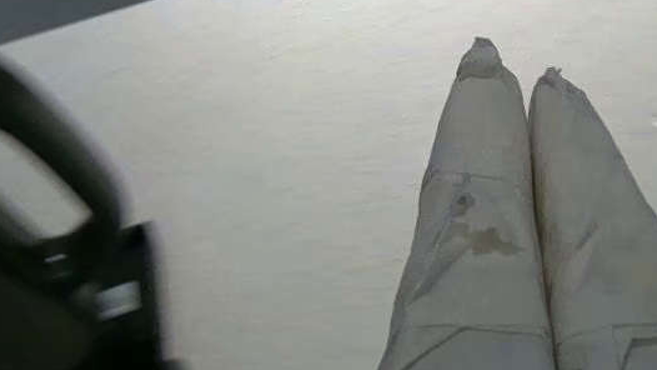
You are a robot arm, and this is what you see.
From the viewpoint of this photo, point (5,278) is 41.2 centimeters away.
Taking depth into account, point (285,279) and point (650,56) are 29.1 centimeters apart.
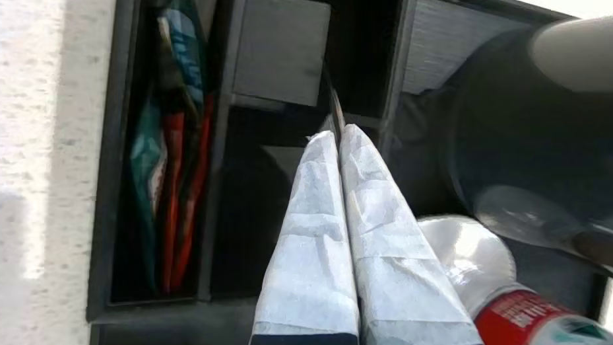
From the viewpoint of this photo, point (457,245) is 26.9 centimeters away.
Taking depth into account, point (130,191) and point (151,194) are 0.7 centimeters apart.
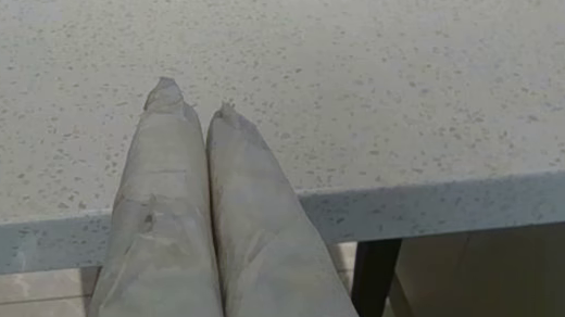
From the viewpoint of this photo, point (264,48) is 41.6 centimeters away.
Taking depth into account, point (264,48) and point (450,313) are 83.7 centimeters apart.
